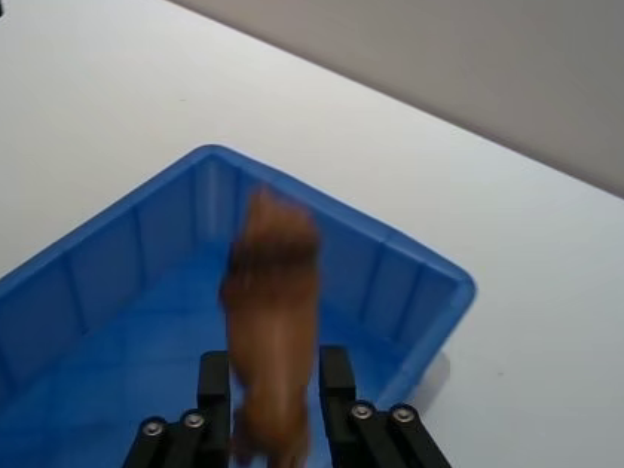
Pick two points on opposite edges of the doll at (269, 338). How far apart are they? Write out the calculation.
True span ≈ 2.5 cm
Opposite edges: (228, 338), (317, 338)
Apparent span = 317 − 228 = 89 px
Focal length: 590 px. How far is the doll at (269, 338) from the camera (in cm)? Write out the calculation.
Depth = focal length × true span / apparent span = 590 × 2.5 / 89 = 16.6 cm
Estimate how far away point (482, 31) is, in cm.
47.4
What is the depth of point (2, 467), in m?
0.277
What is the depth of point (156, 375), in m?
0.319
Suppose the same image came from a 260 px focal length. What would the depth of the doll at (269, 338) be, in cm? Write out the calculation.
Depth = focal length × true span / apparent span = 260 × 2.5 / 89 = 7.3 cm
